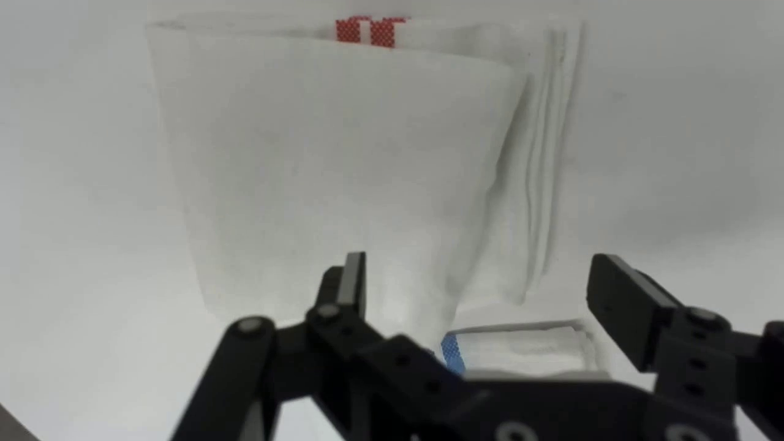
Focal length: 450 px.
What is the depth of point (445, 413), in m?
0.078
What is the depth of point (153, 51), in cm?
20.4
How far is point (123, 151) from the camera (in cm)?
23.0
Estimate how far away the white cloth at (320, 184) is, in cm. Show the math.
Physical size ≈ 16.1 cm
Endpoints: (174, 165), (483, 206)
Size in the image = sqrt((483 - 174)^2 + (206 - 165)^2) = 312 px
Distance = focal length * physical size / size in the image = 450 * 16.1 / 312 = 23.2 cm
